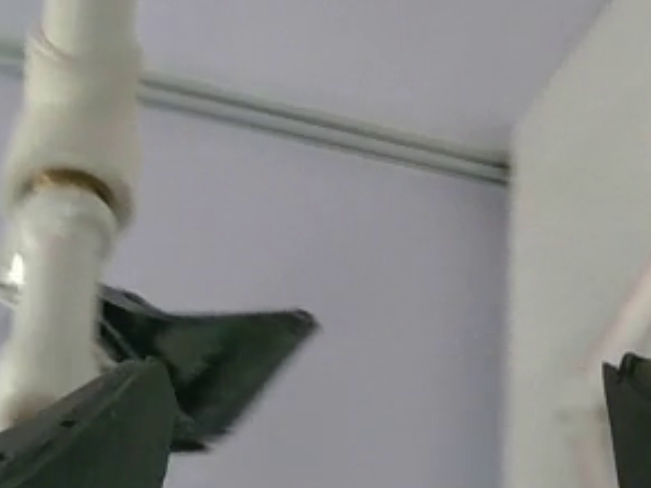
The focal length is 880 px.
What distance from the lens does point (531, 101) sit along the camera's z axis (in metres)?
0.960

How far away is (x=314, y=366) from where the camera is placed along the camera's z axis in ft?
3.077

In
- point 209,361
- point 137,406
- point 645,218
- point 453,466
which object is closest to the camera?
point 137,406

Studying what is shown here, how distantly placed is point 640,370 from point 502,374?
880mm

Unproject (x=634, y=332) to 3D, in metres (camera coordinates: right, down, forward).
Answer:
(0.218, 0.062, 0.597)

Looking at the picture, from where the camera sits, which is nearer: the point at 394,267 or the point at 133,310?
the point at 133,310

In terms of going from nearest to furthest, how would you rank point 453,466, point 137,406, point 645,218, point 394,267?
point 137,406
point 645,218
point 453,466
point 394,267

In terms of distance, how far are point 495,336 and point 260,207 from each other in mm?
311

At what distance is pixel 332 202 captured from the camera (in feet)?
3.375

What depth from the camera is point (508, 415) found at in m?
0.855

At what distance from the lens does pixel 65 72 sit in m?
0.265

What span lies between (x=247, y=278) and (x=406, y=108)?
0.871 feet

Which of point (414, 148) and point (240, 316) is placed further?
point (414, 148)

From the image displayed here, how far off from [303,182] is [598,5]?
386mm

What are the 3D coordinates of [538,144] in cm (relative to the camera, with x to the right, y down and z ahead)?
(22.9, -10.6, 92.5)

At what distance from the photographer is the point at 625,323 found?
59.9 cm

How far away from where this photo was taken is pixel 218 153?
1017mm

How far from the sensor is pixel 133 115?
280mm

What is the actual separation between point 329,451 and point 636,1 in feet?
1.729

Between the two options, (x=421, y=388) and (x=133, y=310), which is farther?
(x=421, y=388)

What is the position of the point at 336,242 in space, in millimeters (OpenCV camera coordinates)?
(15, -1, 1008)

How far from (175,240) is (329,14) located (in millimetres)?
290

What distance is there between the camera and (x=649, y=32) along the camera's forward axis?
715 millimetres
